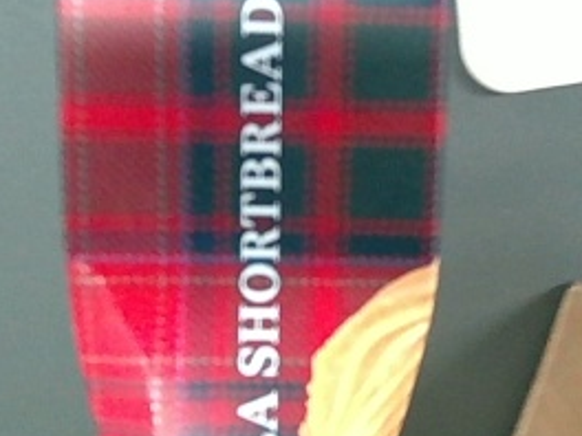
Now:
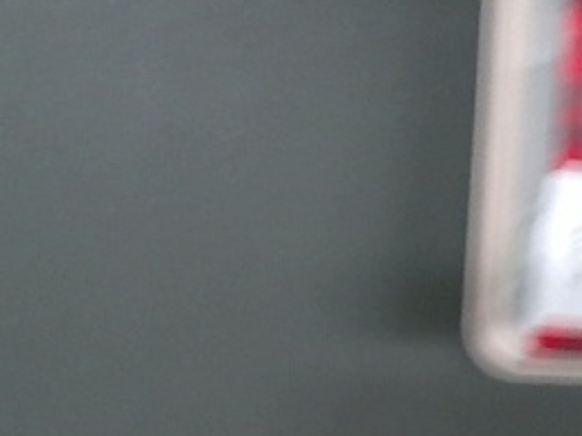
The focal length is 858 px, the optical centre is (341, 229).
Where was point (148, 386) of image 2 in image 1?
hidden
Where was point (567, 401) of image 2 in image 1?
[553, 118]
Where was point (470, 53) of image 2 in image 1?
out of view
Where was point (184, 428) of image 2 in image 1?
hidden
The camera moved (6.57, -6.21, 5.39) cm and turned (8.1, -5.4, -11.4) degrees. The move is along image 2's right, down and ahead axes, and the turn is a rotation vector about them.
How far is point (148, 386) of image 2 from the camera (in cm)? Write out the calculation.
Same point in image 1: hidden, so can't triangulate
Depth by eye ≈ 50.6 cm
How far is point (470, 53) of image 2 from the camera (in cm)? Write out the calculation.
Same point in image 1: out of view, so can't triangulate
Depth by eye ≈ 47.6 cm
